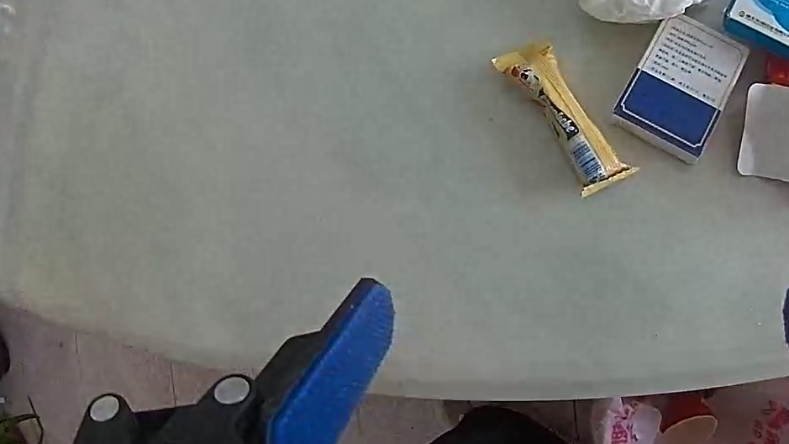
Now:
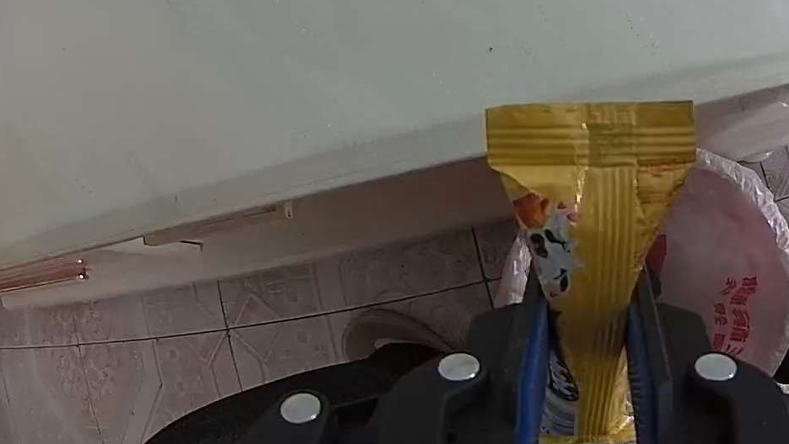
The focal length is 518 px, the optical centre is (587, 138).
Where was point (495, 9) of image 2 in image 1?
[663, 305]
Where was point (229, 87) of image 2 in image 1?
[451, 318]
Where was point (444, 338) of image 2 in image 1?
[527, 399]
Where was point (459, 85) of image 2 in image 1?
[631, 356]
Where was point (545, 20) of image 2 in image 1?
[696, 318]
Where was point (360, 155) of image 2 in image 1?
[557, 390]
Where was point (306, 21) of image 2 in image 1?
[518, 283]
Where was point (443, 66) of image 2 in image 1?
[621, 341]
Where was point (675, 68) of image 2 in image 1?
[772, 359]
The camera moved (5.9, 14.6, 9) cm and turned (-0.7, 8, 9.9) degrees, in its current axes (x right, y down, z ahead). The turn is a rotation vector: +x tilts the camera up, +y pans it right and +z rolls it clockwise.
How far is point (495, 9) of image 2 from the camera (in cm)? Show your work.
In image 1: (663, 305)
Lens distortion: small
Corrected for the turn = (663, 305) rotated by (0.7, -8, -9.9) degrees = (617, 287)
Parallax in y = 287 − 9 = 278 px
Pixels from centre = 287 − 138 = 149 px
Depth = (focal length × move down − pixels from centre × move ahead) ÷ parallax = (518 × 14.6 − 149 × 9) ÷ 278 = (7562.8 − 1341) ÷ 278 = 6221.8 ÷ 278 = 22.4 cm
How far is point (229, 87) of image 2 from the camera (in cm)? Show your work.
In image 1: (451, 318)
Lens distortion: too large to triangulate
Depth by eye ≈ 19.5 cm
